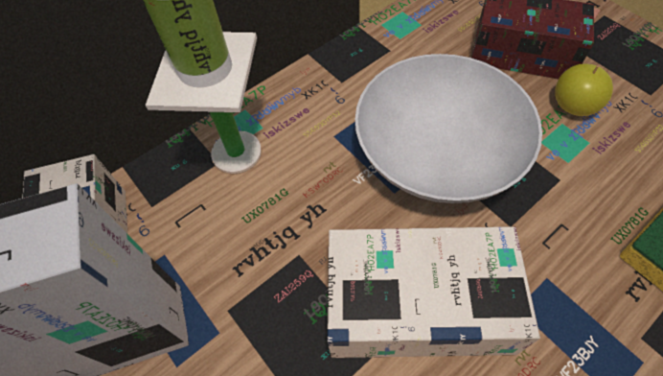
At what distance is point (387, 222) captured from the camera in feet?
1.607

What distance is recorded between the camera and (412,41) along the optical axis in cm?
62.5

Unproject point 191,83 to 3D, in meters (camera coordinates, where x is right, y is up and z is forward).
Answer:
(-0.122, 0.091, 0.409)

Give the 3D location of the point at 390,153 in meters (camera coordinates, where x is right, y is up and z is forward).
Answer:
(0.067, 0.039, 0.522)

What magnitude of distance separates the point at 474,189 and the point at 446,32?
261 mm

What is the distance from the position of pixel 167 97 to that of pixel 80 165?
12.4 cm

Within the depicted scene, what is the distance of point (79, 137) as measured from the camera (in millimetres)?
900

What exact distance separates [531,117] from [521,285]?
19.7cm

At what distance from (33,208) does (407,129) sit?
0.381 m

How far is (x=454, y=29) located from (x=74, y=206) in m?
0.529

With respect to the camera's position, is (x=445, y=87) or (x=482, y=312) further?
(x=445, y=87)

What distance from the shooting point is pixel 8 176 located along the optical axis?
0.858 metres

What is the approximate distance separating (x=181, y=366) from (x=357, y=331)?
17.2 cm

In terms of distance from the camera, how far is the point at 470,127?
54.0cm

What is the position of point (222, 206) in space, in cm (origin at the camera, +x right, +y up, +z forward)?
(-11.7, -2.0, 50.9)

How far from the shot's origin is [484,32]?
55.1 centimetres

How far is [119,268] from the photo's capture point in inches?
12.75

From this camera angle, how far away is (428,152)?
52.7 cm

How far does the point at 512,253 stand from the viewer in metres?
0.396
